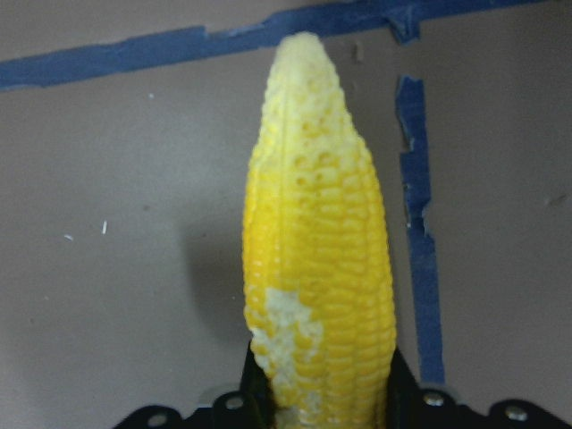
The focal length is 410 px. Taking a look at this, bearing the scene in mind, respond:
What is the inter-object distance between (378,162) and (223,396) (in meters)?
0.097

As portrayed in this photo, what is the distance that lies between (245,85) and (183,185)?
44mm

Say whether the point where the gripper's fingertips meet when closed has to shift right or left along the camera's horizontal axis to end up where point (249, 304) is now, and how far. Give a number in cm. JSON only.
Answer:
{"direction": "left", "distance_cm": 2.4}

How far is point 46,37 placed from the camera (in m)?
0.141

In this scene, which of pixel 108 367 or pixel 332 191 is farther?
pixel 108 367

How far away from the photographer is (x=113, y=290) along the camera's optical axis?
0.167 metres

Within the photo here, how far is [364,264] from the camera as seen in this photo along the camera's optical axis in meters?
0.113

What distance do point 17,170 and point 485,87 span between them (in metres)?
0.175

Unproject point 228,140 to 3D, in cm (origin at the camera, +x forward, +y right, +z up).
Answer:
(15.3, -2.3, 2.7)

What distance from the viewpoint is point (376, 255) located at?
0.377 ft

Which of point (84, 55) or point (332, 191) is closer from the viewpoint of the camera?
point (332, 191)

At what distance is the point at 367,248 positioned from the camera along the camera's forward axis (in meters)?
0.113

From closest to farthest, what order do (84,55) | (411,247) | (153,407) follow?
(153,407) < (84,55) < (411,247)

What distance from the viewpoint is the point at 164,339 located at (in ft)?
0.571

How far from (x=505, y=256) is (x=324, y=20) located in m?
0.116

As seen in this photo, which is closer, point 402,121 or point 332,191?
point 332,191

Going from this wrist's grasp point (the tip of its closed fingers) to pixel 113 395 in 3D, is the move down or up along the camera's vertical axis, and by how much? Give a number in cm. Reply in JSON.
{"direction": "down", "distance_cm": 2.1}

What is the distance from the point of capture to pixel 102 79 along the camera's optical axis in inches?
5.73

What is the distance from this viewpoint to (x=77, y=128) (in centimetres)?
15.0

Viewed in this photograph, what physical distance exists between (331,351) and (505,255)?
0.316 ft

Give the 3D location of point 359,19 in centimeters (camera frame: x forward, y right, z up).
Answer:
(14.3, 2.4, 6.7)

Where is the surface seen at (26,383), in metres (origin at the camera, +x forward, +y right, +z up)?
(0.178, -0.114, -0.074)

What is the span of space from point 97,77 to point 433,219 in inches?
5.33

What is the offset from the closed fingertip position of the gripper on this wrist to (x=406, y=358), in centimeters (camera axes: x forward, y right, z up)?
(2.0, 3.9, -0.5)

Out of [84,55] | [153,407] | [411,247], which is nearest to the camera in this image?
[153,407]

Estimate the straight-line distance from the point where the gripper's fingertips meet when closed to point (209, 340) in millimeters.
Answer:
48

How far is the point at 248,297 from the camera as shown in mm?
124
